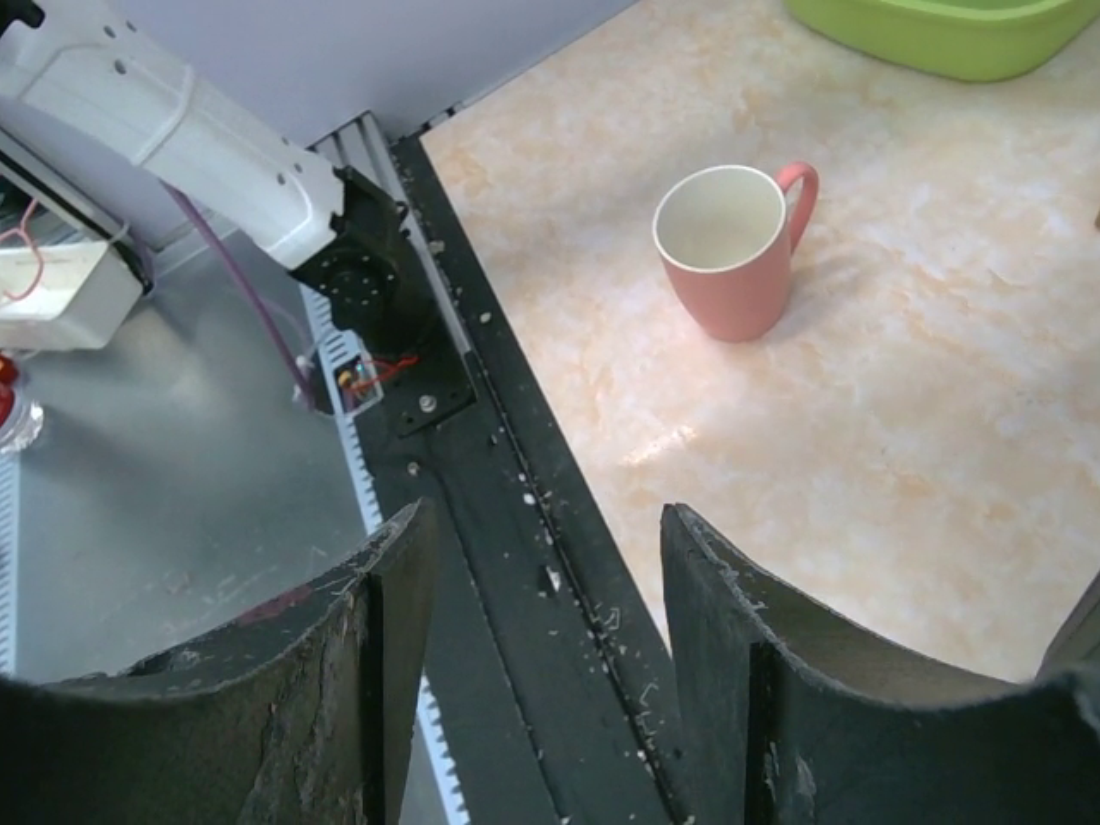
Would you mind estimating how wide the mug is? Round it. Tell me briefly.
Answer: My estimate is 9 cm.
